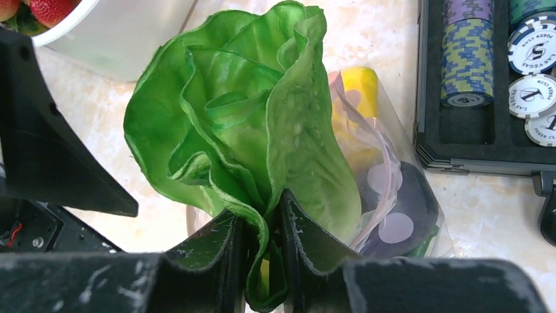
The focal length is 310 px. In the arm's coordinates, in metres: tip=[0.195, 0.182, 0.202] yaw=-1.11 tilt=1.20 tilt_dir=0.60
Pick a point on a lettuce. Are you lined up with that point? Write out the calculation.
Lettuce: pixel (256, 120)
Where the gripper would land if lowered straight down: (265, 193)
Offset right in the image ~ 0.008 m, ignoring height (the point only appears left of the landing spot because of the viewpoint)
Offset up in the image ~ 0.023 m
Image right, in the arm's axes = (cos(yaw), sin(yaw)) = (cos(-1.11), sin(-1.11)) = (0.445, -0.896)
Image up, in the arm's axes = (-sin(yaw), cos(yaw)) = (0.896, 0.445)
Move = offset right * image right + offset up * image up = 0.008 * (0.445, -0.896) + 0.023 * (0.896, 0.445) = (0.024, 0.003) m
Goal = tip + move = (0.195, 0.182) + (0.024, 0.003) = (0.219, 0.185) m
Length of the move = sqrt(0.024**2 + 0.003**2) = 0.024 m
Lined up (within 0.02 m)? 0.024 >= 0.02, so no
